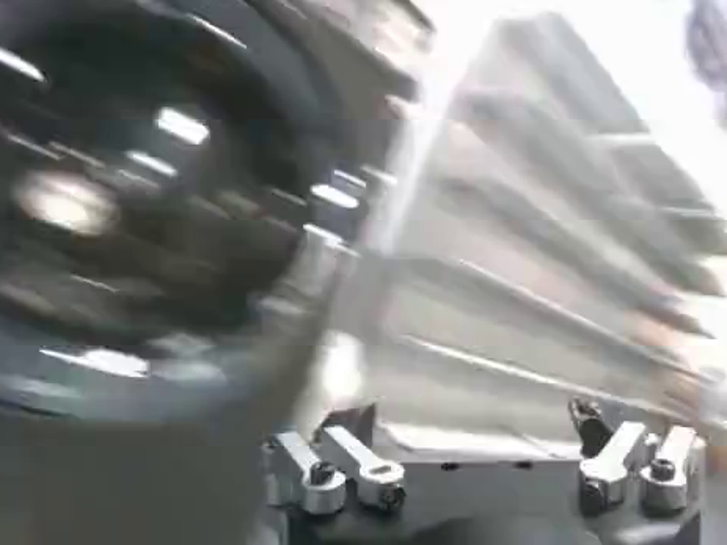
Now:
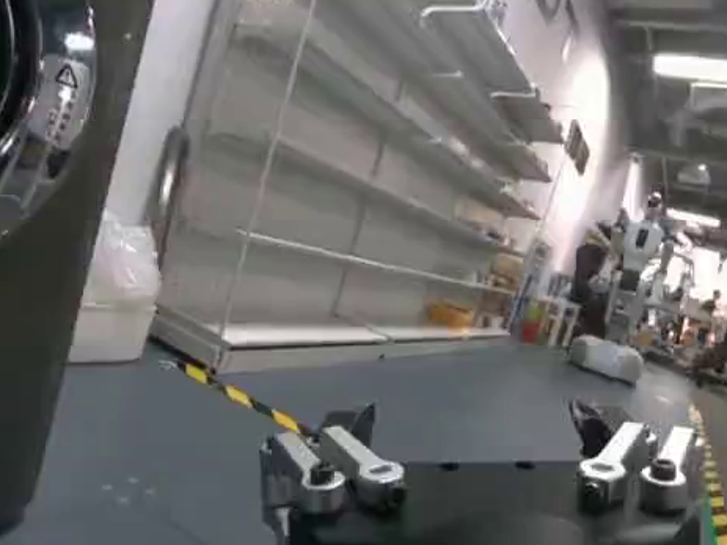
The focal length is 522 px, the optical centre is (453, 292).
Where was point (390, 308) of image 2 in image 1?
[550, 420]
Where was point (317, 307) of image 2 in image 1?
[479, 413]
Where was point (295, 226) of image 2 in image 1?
[469, 337]
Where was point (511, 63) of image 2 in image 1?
[689, 181]
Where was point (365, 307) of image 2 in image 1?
[526, 417]
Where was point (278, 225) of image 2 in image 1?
[454, 335]
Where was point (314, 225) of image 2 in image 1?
[486, 336]
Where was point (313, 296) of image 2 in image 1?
[478, 403]
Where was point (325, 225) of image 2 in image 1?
[495, 336]
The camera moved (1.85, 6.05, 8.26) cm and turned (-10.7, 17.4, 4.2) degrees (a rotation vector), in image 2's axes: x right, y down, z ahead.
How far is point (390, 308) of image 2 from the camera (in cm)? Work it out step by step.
In image 1: (550, 420)
Lens distortion: small
With the camera's turn undone = (550, 420) rotated by (10.7, -17.4, -4.2) degrees = (395, 317)
Parallax in y = 317 − 308 = 9 px, too small to triangulate
Depth by eye ≈ 288.0 cm
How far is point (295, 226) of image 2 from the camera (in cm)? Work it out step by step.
In image 1: (469, 337)
Lens distortion: small
With the camera's turn undone = (469, 337) rotated by (10.7, -17.4, -4.2) degrees = (306, 243)
Parallax in y = 243 − 226 = 17 px
Pixels from centre = 243 − 292 = -49 px
Depth = (focal length × move down − pixels from centre × move ahead) / parallax = (522 × 6.05 − (-49) × 8.26) / 17 = (3158.1 − (-404.74)) / 17 = 3562.84 / 17 = 209.6 cm
